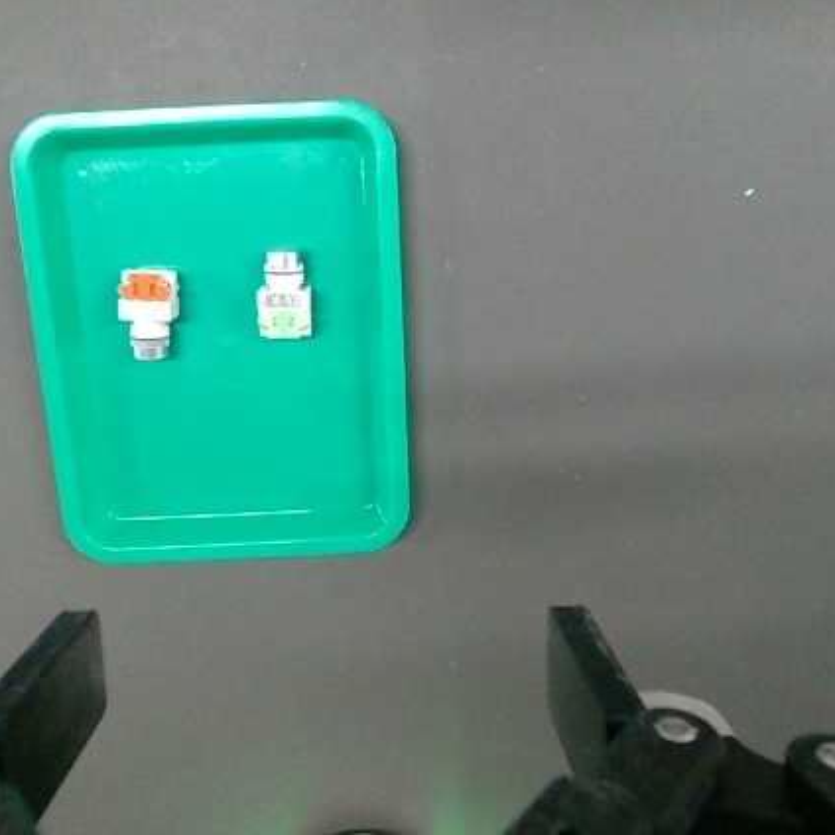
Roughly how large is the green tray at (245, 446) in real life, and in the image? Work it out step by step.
Physical size ≈ 33.4 cm
Edges: (201, 106), (224, 559)
Size in the image = √((224 − 201)² + (559 − 106)²) = 454 px
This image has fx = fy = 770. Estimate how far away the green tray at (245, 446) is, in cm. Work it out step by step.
Depth = focal length × physical size ÷ size in the image = 770 × 33.4 ÷ 454 = 56.6 cm
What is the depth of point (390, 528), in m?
0.587
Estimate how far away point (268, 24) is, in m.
0.530
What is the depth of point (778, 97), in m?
0.546
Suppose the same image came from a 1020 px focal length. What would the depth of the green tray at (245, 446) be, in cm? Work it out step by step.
Depth = focal length × physical size ÷ size in the image = 1020 × 33.4 ÷ 454 = 75.0 cm
